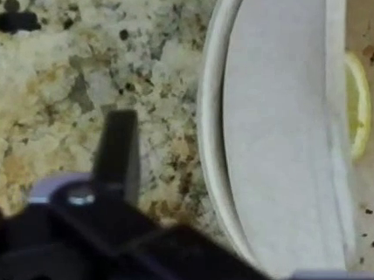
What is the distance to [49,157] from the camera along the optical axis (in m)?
0.278

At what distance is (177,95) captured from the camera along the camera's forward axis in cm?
29.7

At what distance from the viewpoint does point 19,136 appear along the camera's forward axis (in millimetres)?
271

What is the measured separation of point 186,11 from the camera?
0.290m

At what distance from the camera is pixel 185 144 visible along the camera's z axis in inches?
11.98

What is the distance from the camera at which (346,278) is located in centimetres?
9.9

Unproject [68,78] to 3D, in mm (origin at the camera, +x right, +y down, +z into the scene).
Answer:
(-51, -27, 274)

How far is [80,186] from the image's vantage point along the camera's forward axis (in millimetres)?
118

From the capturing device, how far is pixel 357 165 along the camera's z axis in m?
0.326

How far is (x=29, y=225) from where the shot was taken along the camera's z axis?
0.116 meters
